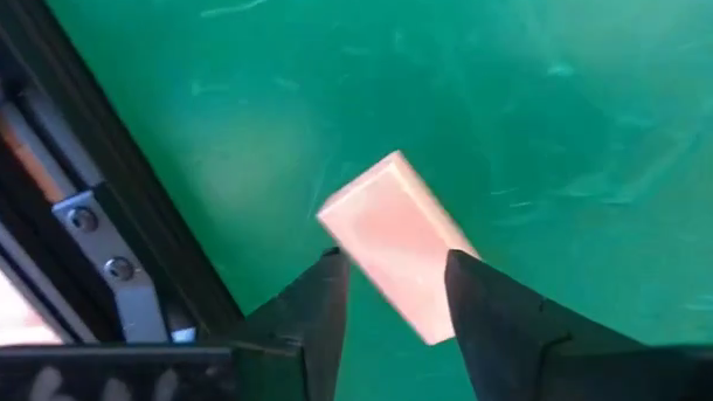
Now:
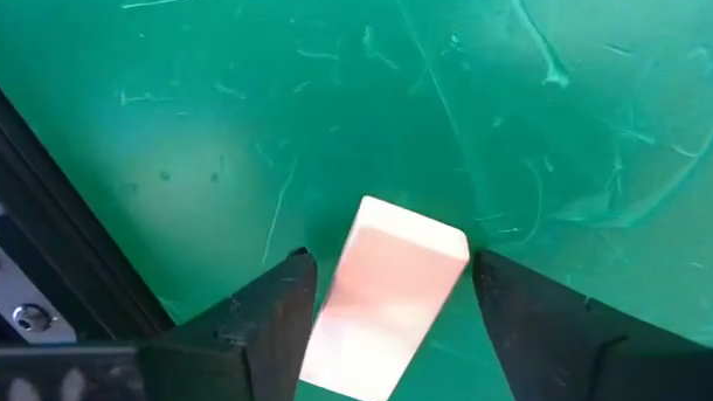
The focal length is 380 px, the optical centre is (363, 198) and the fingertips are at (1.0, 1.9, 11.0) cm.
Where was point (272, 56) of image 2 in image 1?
[319, 54]
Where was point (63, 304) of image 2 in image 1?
[144, 259]
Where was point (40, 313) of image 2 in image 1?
[127, 265]
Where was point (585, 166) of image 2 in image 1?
[587, 147]
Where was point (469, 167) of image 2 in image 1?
[484, 148]
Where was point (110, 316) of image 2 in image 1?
[178, 272]
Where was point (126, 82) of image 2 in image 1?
[200, 76]
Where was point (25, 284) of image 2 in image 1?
[117, 240]
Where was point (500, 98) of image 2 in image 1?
[511, 87]
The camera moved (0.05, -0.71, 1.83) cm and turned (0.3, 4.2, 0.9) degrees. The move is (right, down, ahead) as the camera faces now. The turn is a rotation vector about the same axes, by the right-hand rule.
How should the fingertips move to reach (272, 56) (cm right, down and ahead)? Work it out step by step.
Same point in image 1: (319, 54)
Lens distortion: small
Without the rotation = (319, 54) rotated by (-0.3, -4.2, -0.9) degrees = (288, 56)
Parallax in x = 288 − 272 = 16 px
Pixels from centre = 288 − 363 = -75 px
Depth = (focal length × move right − pixels from centre × move ahead) ÷ parallax = (380 × 0.05 − (-75) × 1.83) ÷ 16 = (19 − (-137.25)) ÷ 16 = 156.25 ÷ 16 = 9.8 cm
Right of the camera = (x − centre x) × depth ÷ focal length = (272 − 363) × 9.8 ÷ 380 = -2.3 cm
Down from the camera = (y − centre y) × depth ÷ focal length = (56 − 198) × 9.8 ÷ 380 = -3.7 cm
Offset = (right, down, depth) − fingertips = (-2.3, -3.7, 9.8) − (1.0, 1.9, 11.0) = (-3.3, -5.6, -1.2) cm
Between the fingers? no
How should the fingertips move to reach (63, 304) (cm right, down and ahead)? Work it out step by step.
Same point in image 1: (144, 259)
Lens distortion: small
Without the rotation = (144, 259) rotated by (-0.3, -4.2, -0.9) degrees = (106, 268)
Parallax in x = 106 − 63 = 43 px
Pixels from centre = 106 − 363 = -257 px
Depth = (focal length × move right − pixels from centre × move ahead) ÷ parallax = (380 × 0.05 − (-257) × 1.83) ÷ 43 = (19 − (-470.31)) ÷ 43 = 489.31 ÷ 43 = 11.4 cm
Right of the camera = (x − centre x) × depth ÷ focal length = (63 − 363) × 11.4 ÷ 380 = -9.0 cm
Down from the camera = (y − centre y) × depth ÷ focal length = (304 − 198) × 11.4 ÷ 380 = 3.2 cm
Offset = (right, down, depth) − fingertips = (-9.0, 3.2, 11.4) − (1.0, 1.9, 11.0) = (-10.0, 1.3, 0.4) cm
Between the fingers? no
